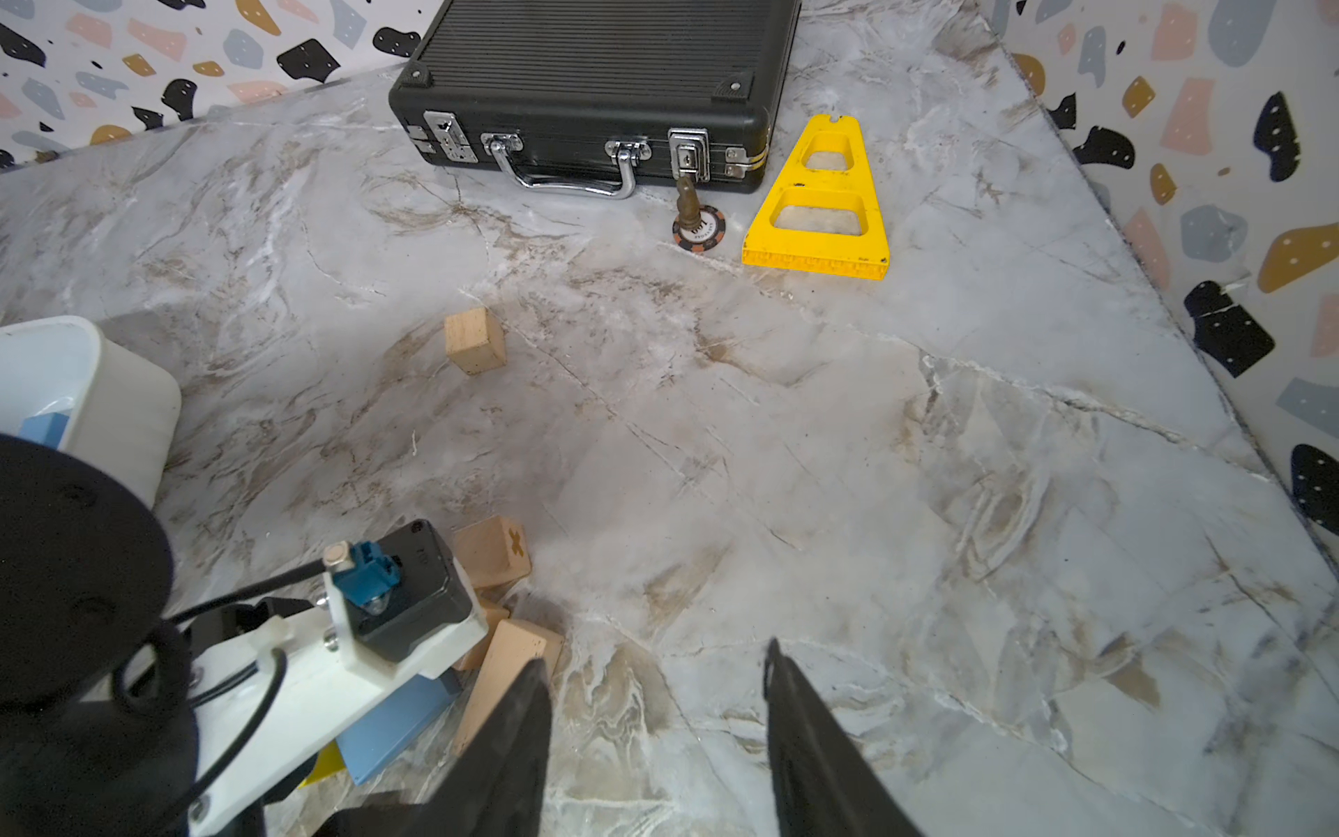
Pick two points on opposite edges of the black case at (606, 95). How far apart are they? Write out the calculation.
Physical size ≈ 29.5 cm
Endpoints: (389, 95), (780, 95)
Apparent size = 780 − 389 = 391 px
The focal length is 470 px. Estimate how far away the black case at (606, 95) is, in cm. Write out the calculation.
Distance from the camera = focal length × physical size / apparent size = 470 × 29.5 / 391 = 35.5 cm
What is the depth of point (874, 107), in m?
0.372
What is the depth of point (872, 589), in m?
0.254
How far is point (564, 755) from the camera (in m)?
0.247
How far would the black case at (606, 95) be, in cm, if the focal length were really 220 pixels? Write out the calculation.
Distance from the camera = focal length × physical size / apparent size = 220 × 29.5 / 391 = 16.6 cm
